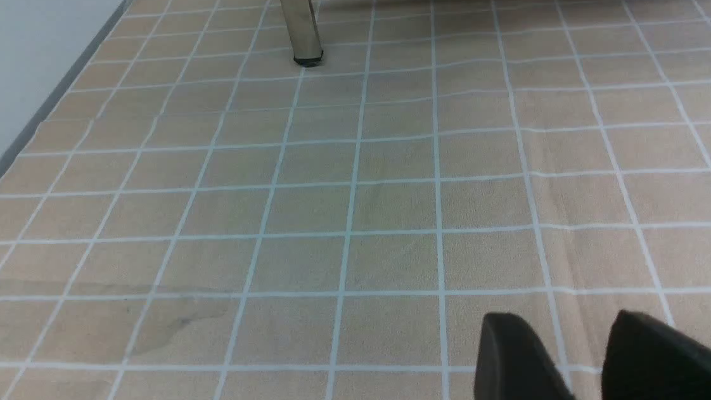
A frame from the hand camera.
further back: the shelf leg @ (302, 24) or the point at (520, 322):
the shelf leg @ (302, 24)
further back: the point at (410, 38) or the point at (423, 381):
the point at (410, 38)
further back: the point at (443, 381) or the point at (45, 272):
the point at (45, 272)
